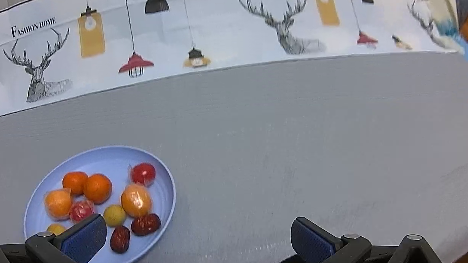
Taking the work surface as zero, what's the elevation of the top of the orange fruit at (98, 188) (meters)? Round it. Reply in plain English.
Its top is 0.03 meters up.

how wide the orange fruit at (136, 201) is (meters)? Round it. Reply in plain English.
Roughly 0.03 meters.

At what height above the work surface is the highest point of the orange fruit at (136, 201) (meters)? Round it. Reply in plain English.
It reaches 0.03 meters.

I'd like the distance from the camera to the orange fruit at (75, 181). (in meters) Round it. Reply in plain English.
Depth: 0.34 meters.

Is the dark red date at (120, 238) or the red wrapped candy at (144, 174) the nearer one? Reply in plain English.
The dark red date sits closer.

